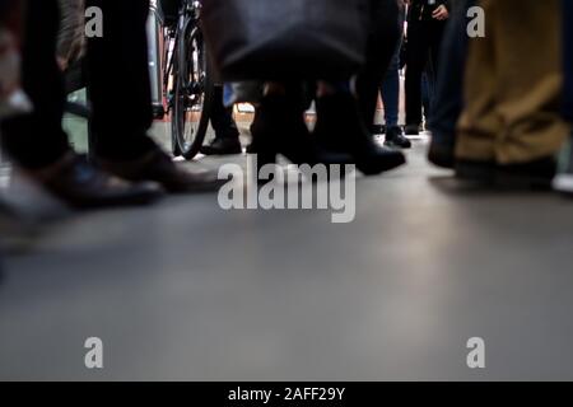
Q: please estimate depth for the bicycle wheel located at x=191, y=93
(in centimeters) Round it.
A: about 460 centimeters
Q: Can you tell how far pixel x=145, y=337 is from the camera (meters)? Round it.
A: about 2.23 meters
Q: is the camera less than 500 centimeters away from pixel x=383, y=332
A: yes
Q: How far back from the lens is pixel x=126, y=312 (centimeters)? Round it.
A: about 229 centimeters
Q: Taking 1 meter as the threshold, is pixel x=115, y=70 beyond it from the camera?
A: yes
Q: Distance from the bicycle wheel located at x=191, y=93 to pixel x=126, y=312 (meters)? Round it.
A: about 2.42 meters
